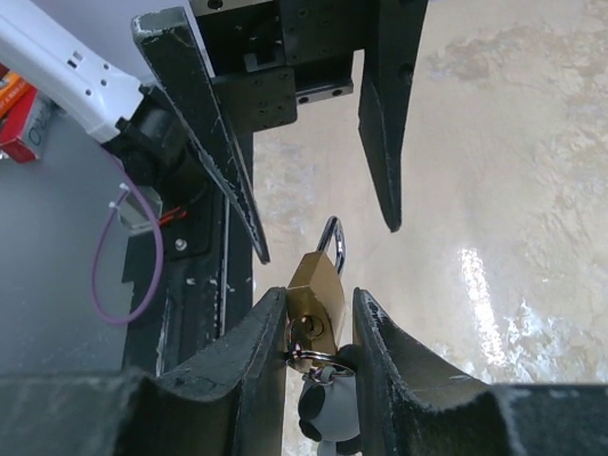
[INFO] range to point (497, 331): 39 cm
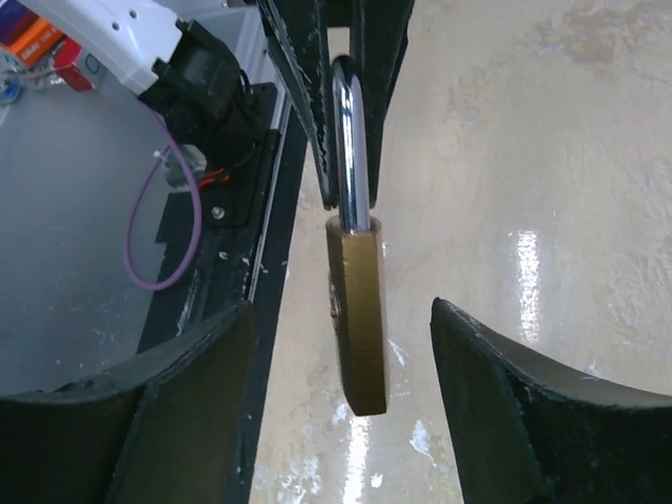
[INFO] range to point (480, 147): 41 cm
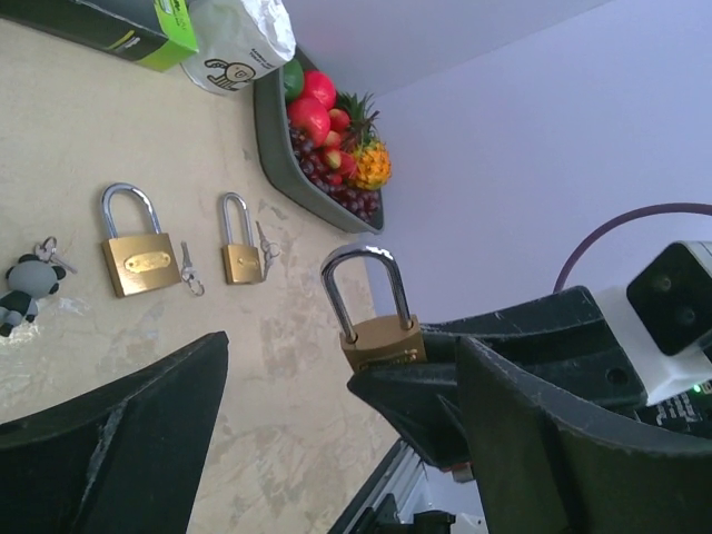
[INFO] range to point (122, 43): 40 cm
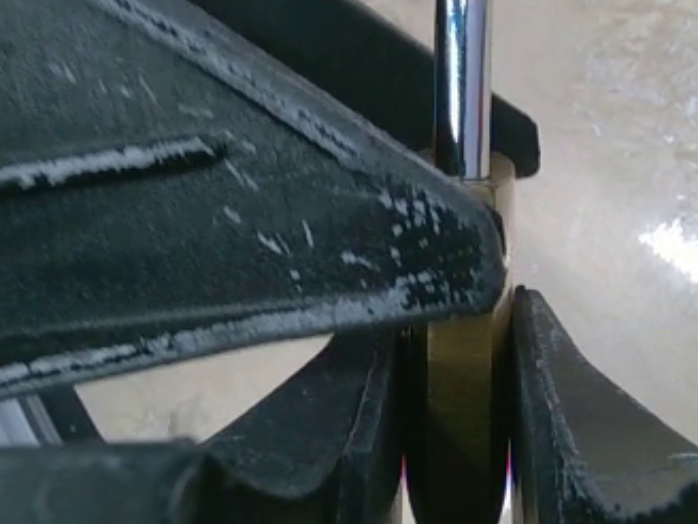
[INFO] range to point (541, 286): 39 cm
